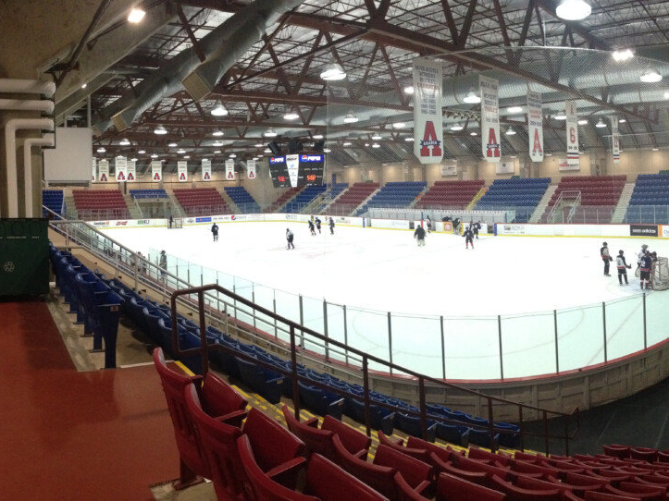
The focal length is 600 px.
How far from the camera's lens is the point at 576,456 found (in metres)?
7.84

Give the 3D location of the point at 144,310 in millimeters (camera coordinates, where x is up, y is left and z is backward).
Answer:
(-723, 2292, -7417)

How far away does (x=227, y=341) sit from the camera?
310 inches

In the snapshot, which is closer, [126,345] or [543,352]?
[126,345]

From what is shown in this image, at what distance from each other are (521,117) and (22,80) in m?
14.5

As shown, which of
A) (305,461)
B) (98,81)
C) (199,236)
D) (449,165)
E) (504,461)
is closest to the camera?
(305,461)

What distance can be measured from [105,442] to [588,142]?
1931cm

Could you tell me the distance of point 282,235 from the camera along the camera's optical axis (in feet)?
129

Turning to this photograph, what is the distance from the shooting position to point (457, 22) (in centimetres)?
2094

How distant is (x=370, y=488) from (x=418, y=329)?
29.5 ft

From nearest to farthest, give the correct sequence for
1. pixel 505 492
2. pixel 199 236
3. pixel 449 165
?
pixel 505 492 → pixel 449 165 → pixel 199 236

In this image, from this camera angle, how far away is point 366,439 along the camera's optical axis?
10.3 ft

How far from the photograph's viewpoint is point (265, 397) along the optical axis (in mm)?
5929

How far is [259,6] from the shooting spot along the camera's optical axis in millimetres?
11642

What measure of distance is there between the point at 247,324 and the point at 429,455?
8.97 m

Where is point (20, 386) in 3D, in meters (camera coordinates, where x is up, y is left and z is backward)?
(-1.18, 2.72, -5.36)

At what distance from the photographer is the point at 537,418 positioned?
1088 centimetres

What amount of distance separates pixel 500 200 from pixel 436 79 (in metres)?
17.8

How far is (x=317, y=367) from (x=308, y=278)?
9083 mm

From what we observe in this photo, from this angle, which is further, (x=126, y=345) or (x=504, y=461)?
(x=126, y=345)

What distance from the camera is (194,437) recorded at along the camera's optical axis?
312 cm

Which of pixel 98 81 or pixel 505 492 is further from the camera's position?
pixel 98 81

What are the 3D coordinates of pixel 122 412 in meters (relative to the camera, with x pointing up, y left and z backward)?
(-1.26, 1.64, -4.75)
